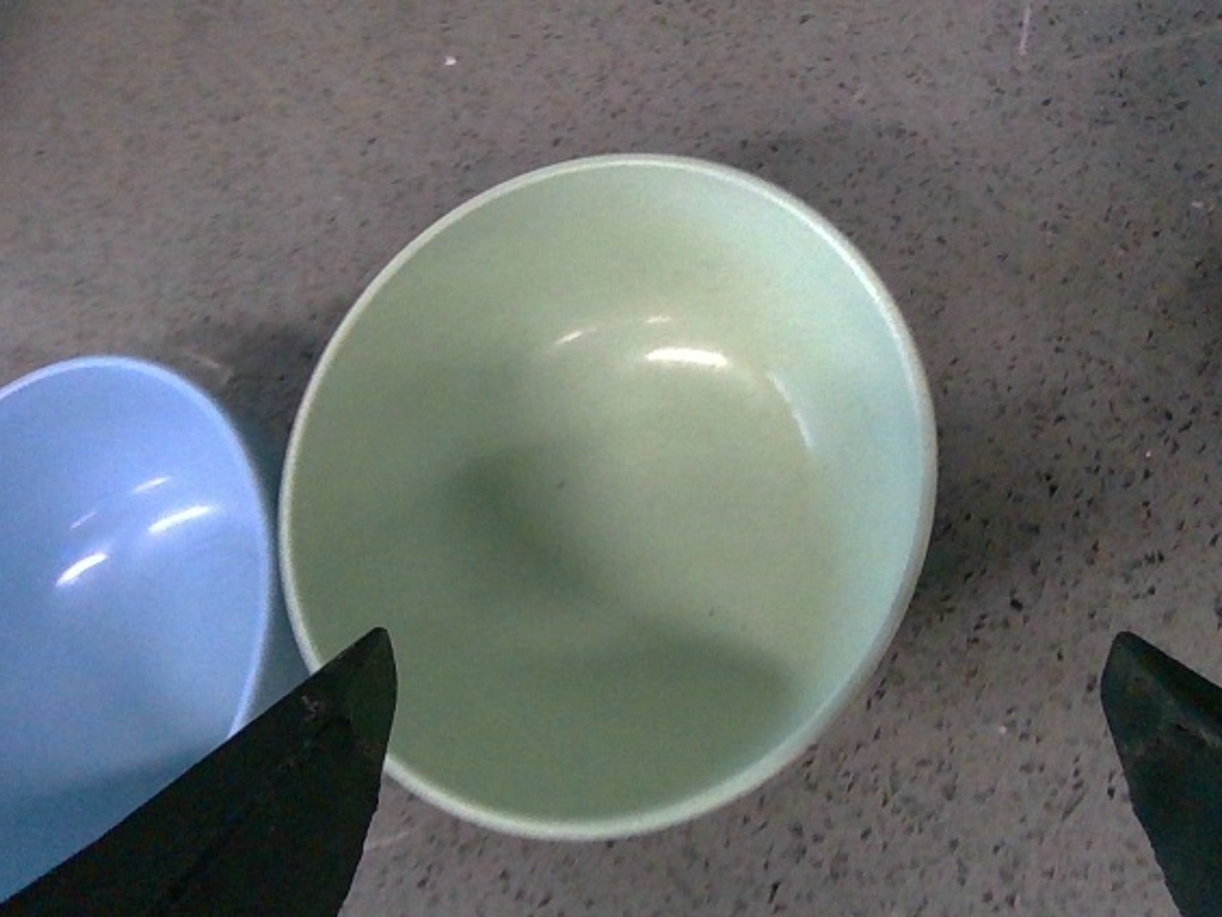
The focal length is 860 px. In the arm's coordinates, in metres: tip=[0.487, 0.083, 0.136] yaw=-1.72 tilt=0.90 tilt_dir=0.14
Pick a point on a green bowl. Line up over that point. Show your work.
Green bowl: pixel (611, 455)
Going straight down, the gripper lands at: (805, 684)
Gap right in the picture ~ -0.055 m
Gap up in the picture ~ 0.061 m
Picture right, in the arm's axes = (cos(yaw), sin(yaw)) = (cos(-1.72), sin(-1.72)) = (-0.149, -0.989)
Picture up, in the arm's axes = (-sin(yaw), cos(yaw)) = (0.989, -0.149)
Move = gap right * picture right + gap up * picture up = -0.055 * (-0.149, -0.989) + 0.061 * (0.989, -0.149) = (0.069, 0.045) m
New position = tip + move = (0.487, 0.083) + (0.069, 0.045) = (0.556, 0.128) m
Distance to move = sqrt(0.069**2 + 0.045**2) = 0.082 m
Already lined up (within 0.02 m)? 0.082 >= 0.02, so no
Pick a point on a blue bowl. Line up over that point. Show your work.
Blue bowl: pixel (126, 623)
Going straight down, the gripper lands at: (805, 684)
Gap right in the picture ~ -0.204 m
Gap up in the picture ~ 0.021 m
Picture right, in the arm's axes = (cos(yaw), sin(yaw)) = (cos(-1.72), sin(-1.72)) = (-0.149, -0.989)
Picture up, in the arm's axes = (-sin(yaw), cos(yaw)) = (0.989, -0.149)
Move = gap right * picture right + gap up * picture up = -0.204 * (-0.149, -0.989) + 0.021 * (0.989, -0.149) = (0.051, 0.199) m
New position = tip + move = (0.487, 0.083) + (0.051, 0.199) = (0.538, 0.282) m
Distance to move = sqrt(0.051**2 + 0.199**2) = 0.205 m
Already lined up (within 0.02 m)? 0.205 >= 0.02, so no
